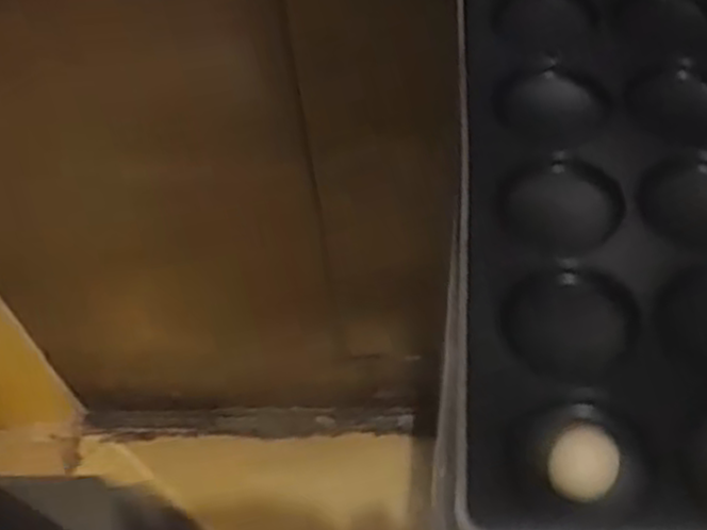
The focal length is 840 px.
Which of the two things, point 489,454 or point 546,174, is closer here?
point 489,454

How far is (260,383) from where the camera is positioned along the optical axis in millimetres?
1558

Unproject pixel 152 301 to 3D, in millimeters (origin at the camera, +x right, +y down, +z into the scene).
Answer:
(-352, 72, 1536)

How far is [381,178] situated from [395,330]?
0.29 m

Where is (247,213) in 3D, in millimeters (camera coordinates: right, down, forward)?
(-169, -78, 1414)

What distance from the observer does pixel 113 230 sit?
4.804ft

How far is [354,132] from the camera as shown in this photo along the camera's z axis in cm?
130.2

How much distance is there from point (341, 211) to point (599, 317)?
833 mm

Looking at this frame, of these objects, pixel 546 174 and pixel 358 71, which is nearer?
pixel 546 174

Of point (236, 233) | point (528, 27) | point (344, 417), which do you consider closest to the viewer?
point (528, 27)

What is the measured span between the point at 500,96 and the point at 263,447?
109.3cm

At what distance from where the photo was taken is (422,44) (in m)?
1.17

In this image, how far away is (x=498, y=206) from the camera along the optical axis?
0.70 m

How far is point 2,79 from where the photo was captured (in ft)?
4.20

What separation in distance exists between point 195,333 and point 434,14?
72.7 cm

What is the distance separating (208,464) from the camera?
167.3cm

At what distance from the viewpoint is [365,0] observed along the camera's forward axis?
3.630ft

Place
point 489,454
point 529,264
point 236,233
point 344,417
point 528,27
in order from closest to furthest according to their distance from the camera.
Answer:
1. point 489,454
2. point 529,264
3. point 528,27
4. point 236,233
5. point 344,417

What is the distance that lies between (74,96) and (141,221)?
25.4 centimetres

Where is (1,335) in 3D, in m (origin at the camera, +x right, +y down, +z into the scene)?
(-0.577, 0.125, 1.449)

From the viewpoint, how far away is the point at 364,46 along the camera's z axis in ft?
3.90

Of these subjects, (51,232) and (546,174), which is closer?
(546,174)

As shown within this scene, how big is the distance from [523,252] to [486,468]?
17.6cm
